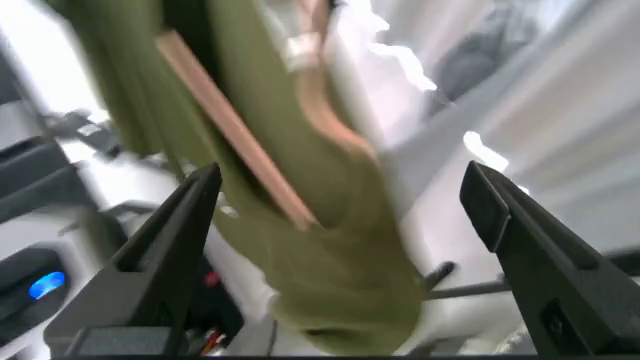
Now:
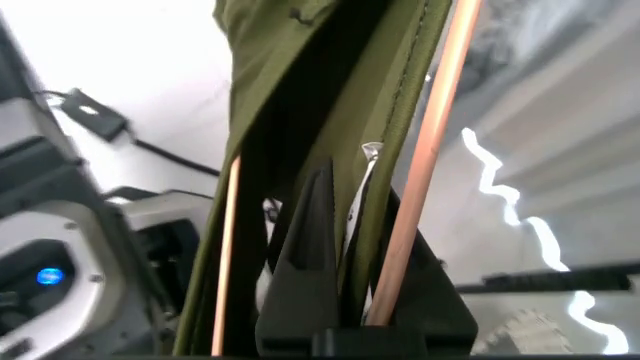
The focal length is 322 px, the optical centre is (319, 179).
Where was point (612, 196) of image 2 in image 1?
[625, 186]
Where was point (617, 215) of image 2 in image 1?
[632, 206]
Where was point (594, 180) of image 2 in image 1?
[605, 171]
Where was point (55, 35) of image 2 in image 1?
[56, 57]
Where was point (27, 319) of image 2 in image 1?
[23, 330]
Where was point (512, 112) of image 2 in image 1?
[515, 108]
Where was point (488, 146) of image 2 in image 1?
[493, 145]
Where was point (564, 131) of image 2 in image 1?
[570, 123]
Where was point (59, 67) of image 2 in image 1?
[60, 88]
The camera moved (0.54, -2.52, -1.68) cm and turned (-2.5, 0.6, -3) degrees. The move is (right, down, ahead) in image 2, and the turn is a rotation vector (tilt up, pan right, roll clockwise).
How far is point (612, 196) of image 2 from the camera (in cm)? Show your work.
Match in image 1: (625, 186)
Lens distortion: small
Without the rotation = (625, 186) rotated by (2.5, -0.6, 3) degrees = (618, 188)
Parallax in y = 188 − 196 = -8 px, too small to triangulate
Estimated depth ≈ 104.2 cm
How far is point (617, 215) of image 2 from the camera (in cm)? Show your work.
Match in image 1: (632, 206)
Lens distortion: small
Without the rotation = (632, 206) rotated by (2.5, -0.6, 3) degrees = (623, 208)
Parallax in y = 208 − 215 = -7 px, too small to triangulate
Estimated depth ≈ 105.2 cm
